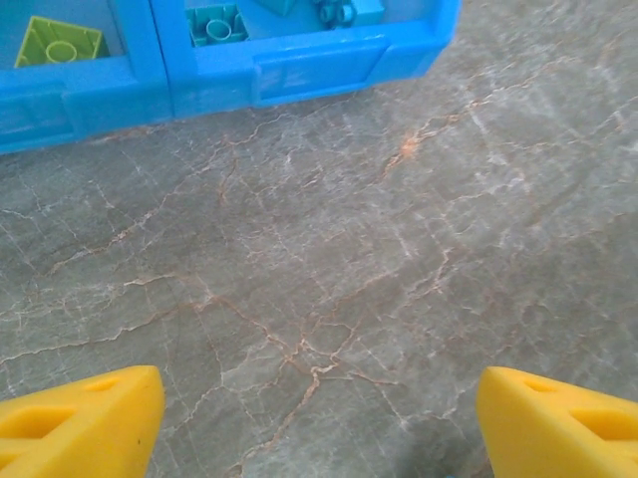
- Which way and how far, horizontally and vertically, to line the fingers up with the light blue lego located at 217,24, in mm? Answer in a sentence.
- The alignment correction needed for the light blue lego located at 217,24 in the end effector's frame is 57 mm left and 86 mm up.
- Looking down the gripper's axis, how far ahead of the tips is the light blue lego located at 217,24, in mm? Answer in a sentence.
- Depth-wise, along the approach, the light blue lego located at 217,24 lies in front of the fingers by 176 mm.
